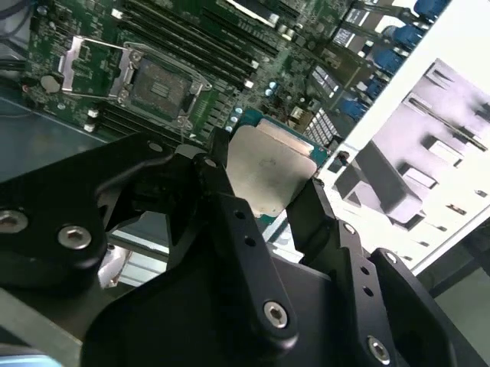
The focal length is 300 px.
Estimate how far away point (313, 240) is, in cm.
12.7
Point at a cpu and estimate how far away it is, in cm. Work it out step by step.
Location: (268, 172)
Endpoints: (232, 133), (299, 190)
Size in the image = √((299 − 232)² + (190 − 133)²) = 88 px
True size ≈ 4.2 cm
Distance = focal length × true size / size in the image = 300 × 4.2 / 88 = 14.3 cm
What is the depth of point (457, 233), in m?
0.51
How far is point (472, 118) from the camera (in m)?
0.39
